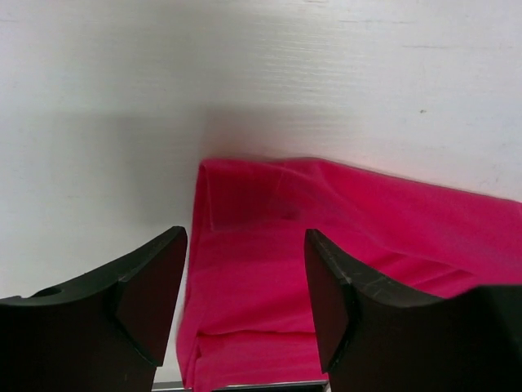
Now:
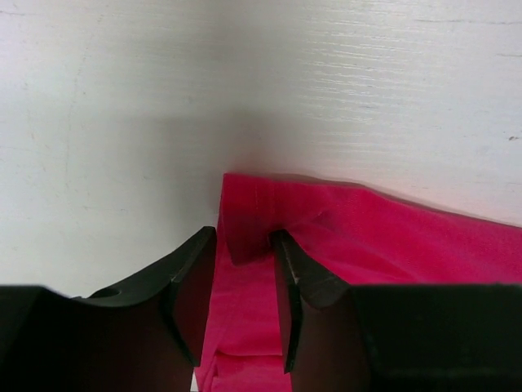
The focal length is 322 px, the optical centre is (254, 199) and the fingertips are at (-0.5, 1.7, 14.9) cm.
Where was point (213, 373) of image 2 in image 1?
[196, 356]
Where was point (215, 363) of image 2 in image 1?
[197, 344]
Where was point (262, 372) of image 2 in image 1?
[241, 350]
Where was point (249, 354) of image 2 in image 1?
[229, 330]
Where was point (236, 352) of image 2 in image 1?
[217, 330]
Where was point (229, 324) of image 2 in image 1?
[210, 302]
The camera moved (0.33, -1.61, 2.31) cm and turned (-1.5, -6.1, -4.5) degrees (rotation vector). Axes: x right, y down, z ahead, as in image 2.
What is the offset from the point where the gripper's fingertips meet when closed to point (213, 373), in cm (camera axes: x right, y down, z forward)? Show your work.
Same point in image 1: (196, 356)
Lens distortion: small
Corrected for the turn = (196, 356) rotated by (1.5, 6.1, 4.5) degrees = (220, 340)
Parallax in y = 340 - 373 = -33 px
Pixels from centre = 340 - 199 = 141 px
Depth = (focal length * move down - pixels from centre * move ahead) / parallax = (322 * (-1.61) - 141 * 2.31) / (-33) = (-518.42 - 325.71) / (-33) = -844.13 / (-33) = 25.6 cm
Right of the camera ~ -3.3 cm
Down from the camera ~ 14.0 cm
Offset = (right, down, depth) - fingertips = (-3.3, 14.0, 25.6) - (-0.5, 1.7, 14.9) = (-2.8, 12.3, 10.7) cm
Between the fingers? no
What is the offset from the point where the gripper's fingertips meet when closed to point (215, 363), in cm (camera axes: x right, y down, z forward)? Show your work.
Same point in image 1: (197, 344)
Lens distortion: small
Corrected for the turn = (197, 344) rotated by (1.5, 6.1, 4.5) degrees = (222, 329)
Parallax in y = 329 - 363 = -34 px
Pixels from centre = 329 - 199 = 130 px
Depth = (focal length * move down - pixels from centre * move ahead) / parallax = (322 * (-1.61) - 130 * 2.31) / (-34) = (-518.42 - 300.3) / (-34) = -818.72 / (-34) = 24.1 cm
Right of the camera = (x - centre x) * depth / focal length = (215 - 254) * 24.1 / 322 = -2.9 cm
Down from the camera = (y - centre y) * depth / focal length = (363 - 199) * 24.1 / 322 = 12.3 cm
Offset = (right, down, depth) - fingertips = (-2.9, 12.3, 24.1) - (-0.5, 1.7, 14.9) = (-2.4, 10.6, 9.2) cm
Between the fingers? no
